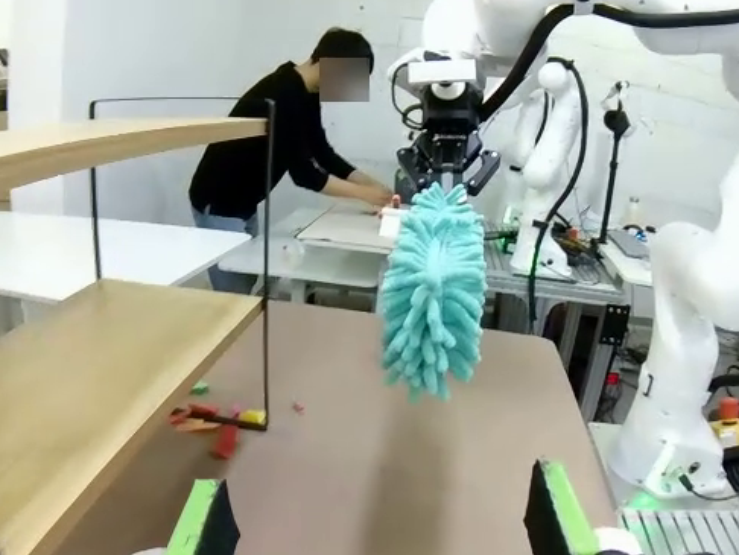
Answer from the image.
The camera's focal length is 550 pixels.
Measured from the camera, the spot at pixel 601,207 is 2680 millimeters away.
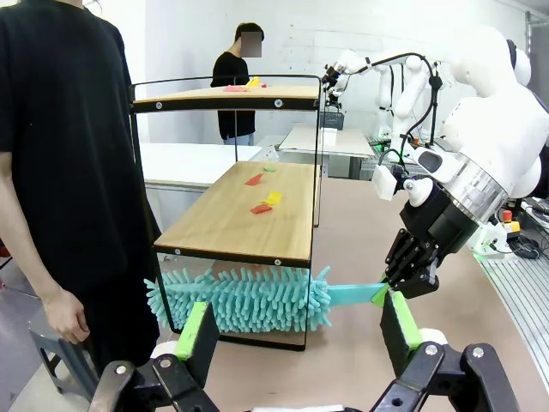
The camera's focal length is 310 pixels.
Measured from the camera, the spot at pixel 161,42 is 1738 millimeters away.
